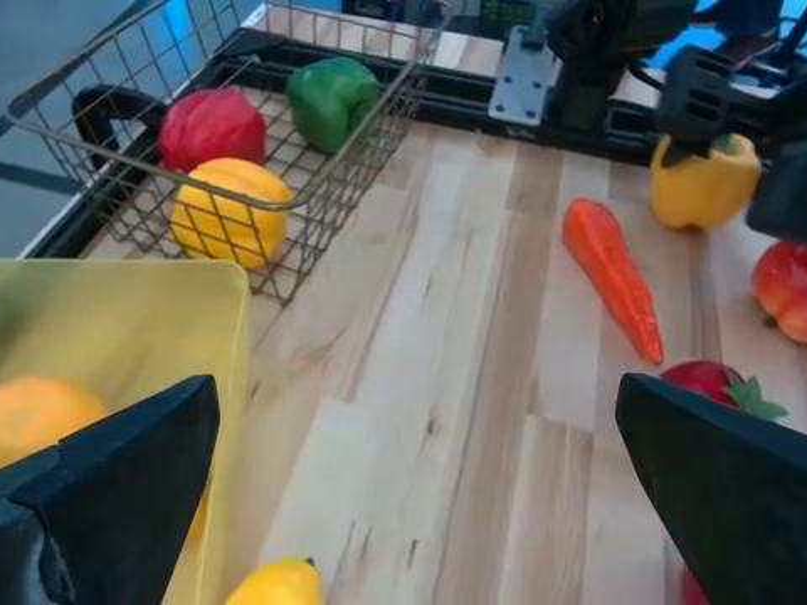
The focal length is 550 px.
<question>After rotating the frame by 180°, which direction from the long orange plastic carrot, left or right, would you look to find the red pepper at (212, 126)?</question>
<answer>Right.</answer>
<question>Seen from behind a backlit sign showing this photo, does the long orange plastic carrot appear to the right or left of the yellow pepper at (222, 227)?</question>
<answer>Left.</answer>
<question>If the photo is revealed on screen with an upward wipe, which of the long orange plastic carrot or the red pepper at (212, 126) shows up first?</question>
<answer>The long orange plastic carrot.</answer>
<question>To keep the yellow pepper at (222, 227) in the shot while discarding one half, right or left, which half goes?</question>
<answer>Right.</answer>
